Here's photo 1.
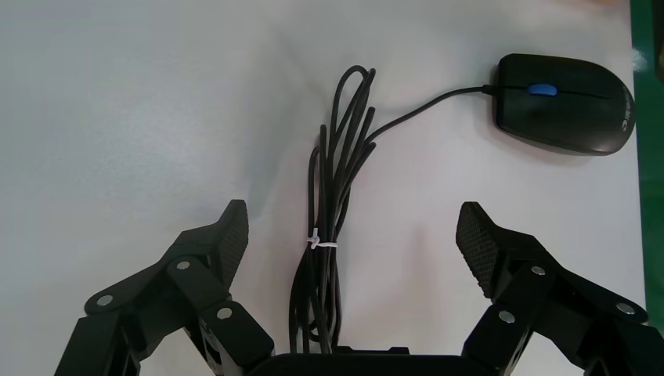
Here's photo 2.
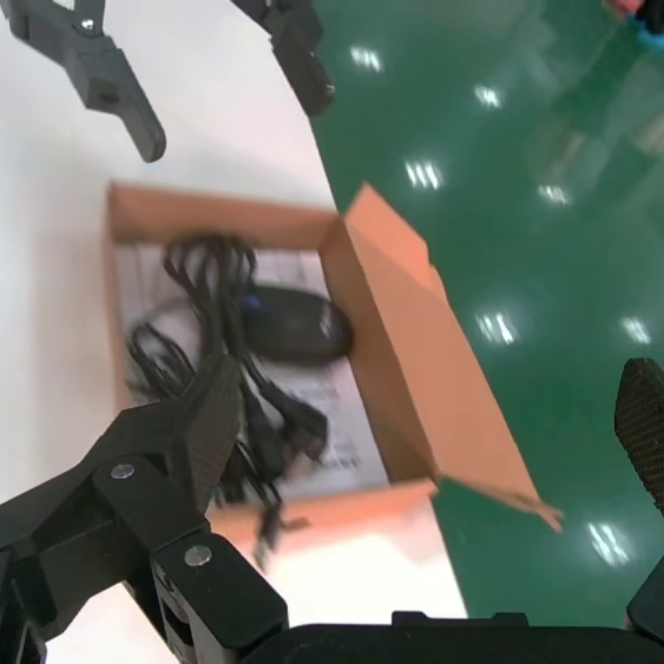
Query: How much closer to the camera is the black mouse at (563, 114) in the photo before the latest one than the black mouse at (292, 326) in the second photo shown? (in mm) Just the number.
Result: 213
